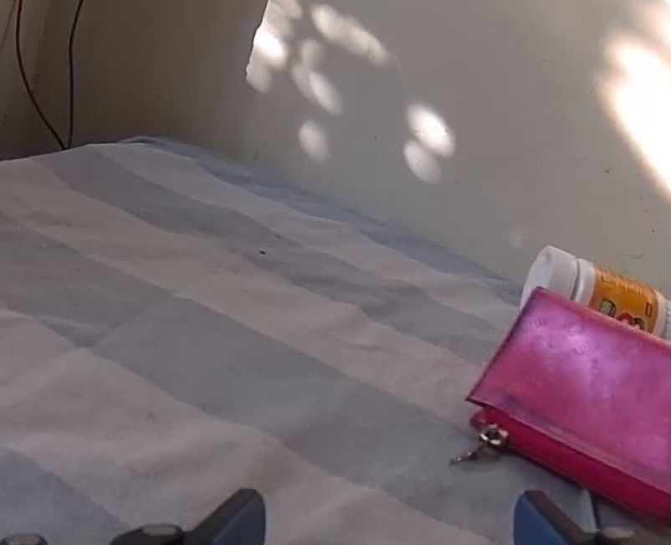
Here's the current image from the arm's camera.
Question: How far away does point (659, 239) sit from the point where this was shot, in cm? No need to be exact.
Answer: Around 43 cm

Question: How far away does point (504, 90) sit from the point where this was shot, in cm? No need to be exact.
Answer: Around 44 cm

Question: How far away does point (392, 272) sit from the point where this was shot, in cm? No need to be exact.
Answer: Around 39 cm

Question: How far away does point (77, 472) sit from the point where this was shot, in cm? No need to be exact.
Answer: Around 17 cm

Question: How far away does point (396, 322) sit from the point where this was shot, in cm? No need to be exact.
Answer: Around 33 cm

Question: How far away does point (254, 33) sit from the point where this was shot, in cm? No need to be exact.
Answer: Around 49 cm

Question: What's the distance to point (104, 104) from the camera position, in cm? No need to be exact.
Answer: Around 55 cm

